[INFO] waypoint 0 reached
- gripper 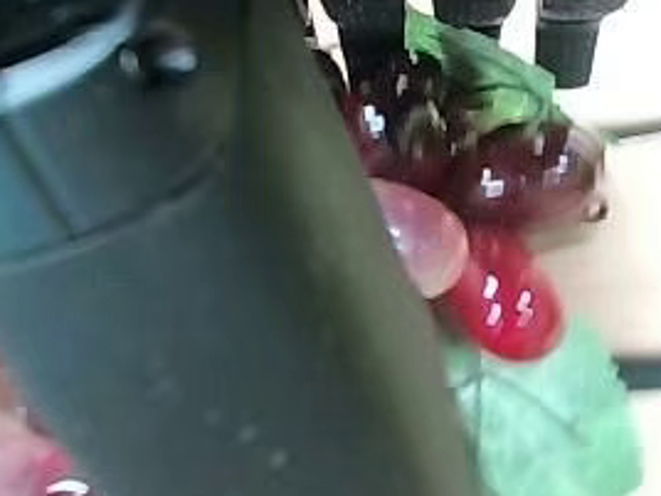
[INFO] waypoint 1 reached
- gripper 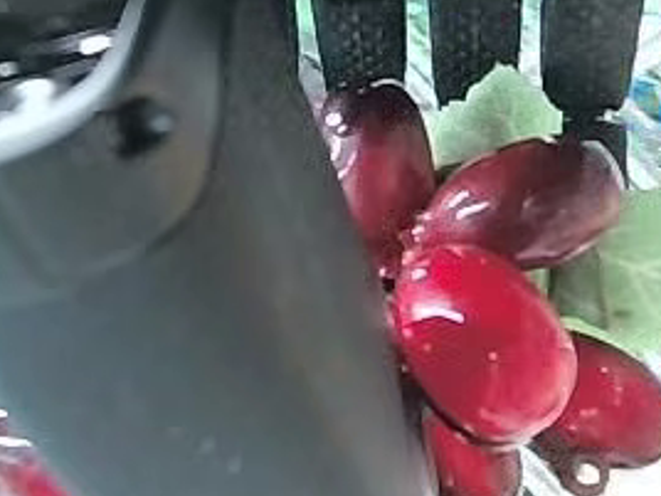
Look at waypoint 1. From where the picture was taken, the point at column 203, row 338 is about 58 millimetres away.
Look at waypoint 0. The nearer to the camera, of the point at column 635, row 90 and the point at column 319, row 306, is the point at column 319, row 306.
